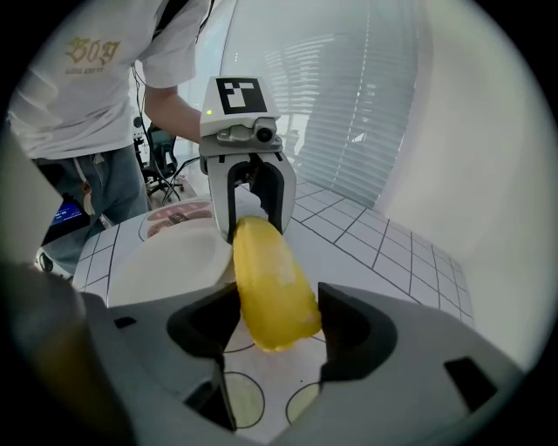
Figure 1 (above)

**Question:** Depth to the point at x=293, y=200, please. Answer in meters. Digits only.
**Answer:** 0.165

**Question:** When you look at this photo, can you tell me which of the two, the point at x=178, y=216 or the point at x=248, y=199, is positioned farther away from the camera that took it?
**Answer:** point at x=248, y=199

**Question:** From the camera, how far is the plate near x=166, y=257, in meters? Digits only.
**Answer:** 0.137

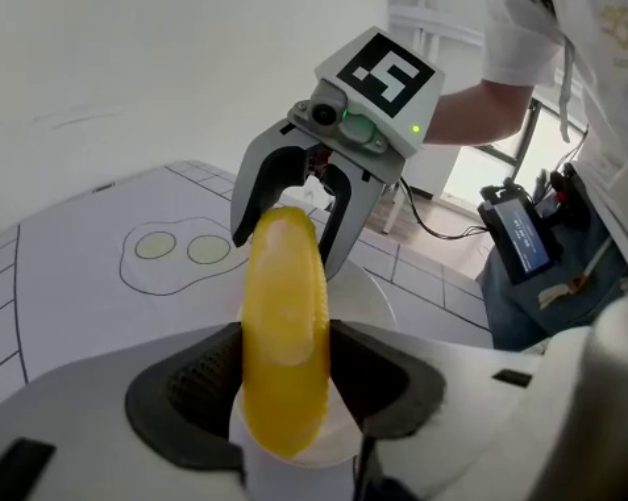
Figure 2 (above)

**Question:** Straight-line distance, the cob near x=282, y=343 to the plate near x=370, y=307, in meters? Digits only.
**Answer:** 0.103

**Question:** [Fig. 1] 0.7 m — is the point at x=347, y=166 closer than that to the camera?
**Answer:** Yes.

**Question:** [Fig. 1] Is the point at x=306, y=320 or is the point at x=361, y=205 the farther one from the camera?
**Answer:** point at x=361, y=205

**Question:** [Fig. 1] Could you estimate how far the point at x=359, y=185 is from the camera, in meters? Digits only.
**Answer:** 0.341

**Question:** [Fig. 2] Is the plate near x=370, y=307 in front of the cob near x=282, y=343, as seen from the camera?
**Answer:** No.

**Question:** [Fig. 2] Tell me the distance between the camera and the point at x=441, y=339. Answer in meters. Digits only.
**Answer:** 0.179

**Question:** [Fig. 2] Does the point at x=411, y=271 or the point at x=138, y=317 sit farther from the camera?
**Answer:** point at x=411, y=271

